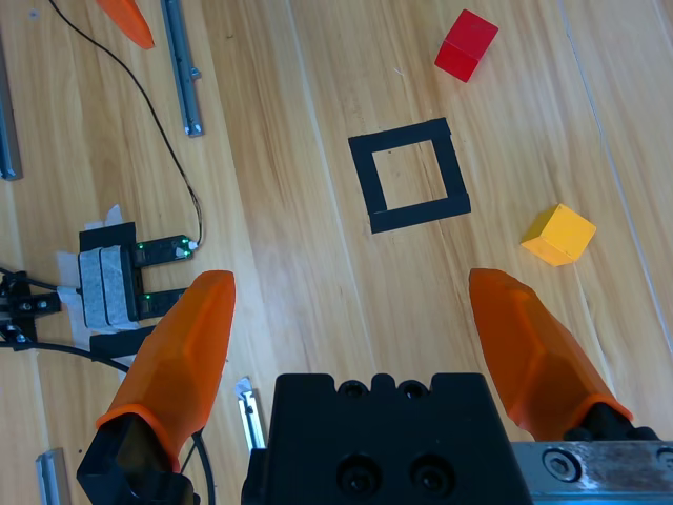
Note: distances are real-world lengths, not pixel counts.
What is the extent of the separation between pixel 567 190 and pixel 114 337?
1.540 feet

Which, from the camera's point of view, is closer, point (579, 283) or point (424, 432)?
point (424, 432)

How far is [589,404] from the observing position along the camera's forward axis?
9.2 centimetres

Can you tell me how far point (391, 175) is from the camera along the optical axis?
41.5cm

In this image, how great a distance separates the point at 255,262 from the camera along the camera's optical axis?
40.5 centimetres

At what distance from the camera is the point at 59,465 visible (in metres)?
0.379

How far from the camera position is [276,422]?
0.074 metres

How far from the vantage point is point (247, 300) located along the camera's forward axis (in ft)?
1.313

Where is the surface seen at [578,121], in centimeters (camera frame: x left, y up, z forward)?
(-25.2, 14.5, 42.3)

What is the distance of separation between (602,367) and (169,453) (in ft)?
1.398

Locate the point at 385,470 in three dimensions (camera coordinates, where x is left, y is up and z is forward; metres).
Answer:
(-0.008, -0.033, 0.065)

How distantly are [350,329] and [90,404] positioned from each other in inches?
10.10

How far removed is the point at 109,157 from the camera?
1.362 ft

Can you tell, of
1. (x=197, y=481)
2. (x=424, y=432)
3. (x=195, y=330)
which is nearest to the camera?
(x=424, y=432)

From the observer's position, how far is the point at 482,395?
0.257 feet

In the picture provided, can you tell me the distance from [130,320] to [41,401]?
119mm

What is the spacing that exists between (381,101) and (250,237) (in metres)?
0.193

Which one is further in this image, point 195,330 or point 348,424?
point 195,330

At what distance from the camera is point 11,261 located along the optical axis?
0.402 metres

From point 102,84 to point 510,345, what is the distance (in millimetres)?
472

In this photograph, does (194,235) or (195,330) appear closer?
(195,330)

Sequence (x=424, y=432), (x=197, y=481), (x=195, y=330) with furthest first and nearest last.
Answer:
(x=197, y=481) > (x=195, y=330) > (x=424, y=432)

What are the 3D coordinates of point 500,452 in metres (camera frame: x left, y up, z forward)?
(-0.027, -0.032, 0.068)
